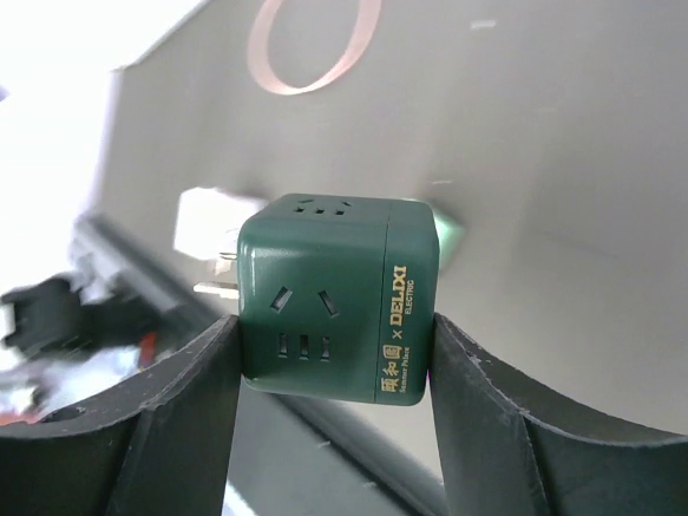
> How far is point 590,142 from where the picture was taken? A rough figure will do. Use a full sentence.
The depth of point 590,142 is 10 inches.
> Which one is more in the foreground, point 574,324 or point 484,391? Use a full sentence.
Of point 574,324 and point 484,391, the shallower in depth is point 484,391.
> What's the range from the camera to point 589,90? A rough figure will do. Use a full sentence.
In camera coordinates, point 589,90 has a depth of 10 inches.
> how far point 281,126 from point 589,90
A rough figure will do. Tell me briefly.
Straight-line distance, point 281,126 to point 589,90: 11 inches.
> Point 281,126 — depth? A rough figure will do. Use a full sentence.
Looking through the camera, point 281,126 is about 17 inches away.
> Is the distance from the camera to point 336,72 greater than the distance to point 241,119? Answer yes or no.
no
